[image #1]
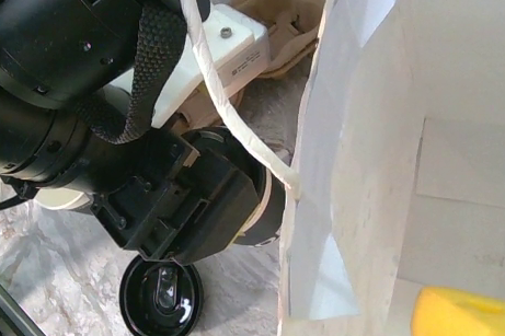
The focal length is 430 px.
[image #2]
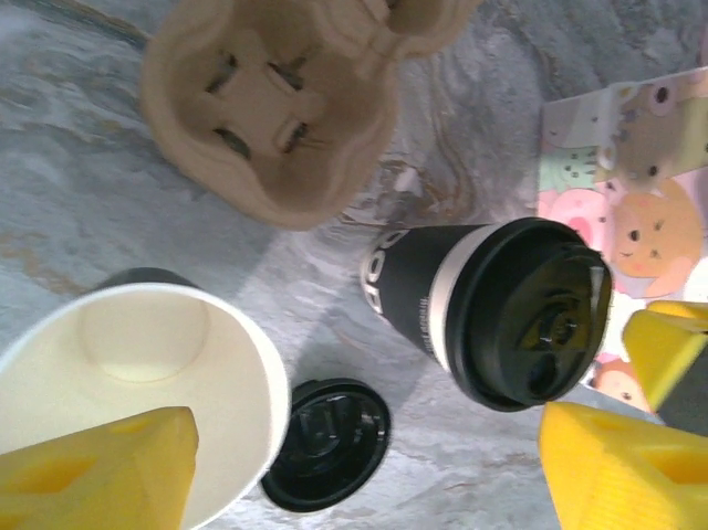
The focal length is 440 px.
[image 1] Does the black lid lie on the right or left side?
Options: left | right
left

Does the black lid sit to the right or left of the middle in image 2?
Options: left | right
right

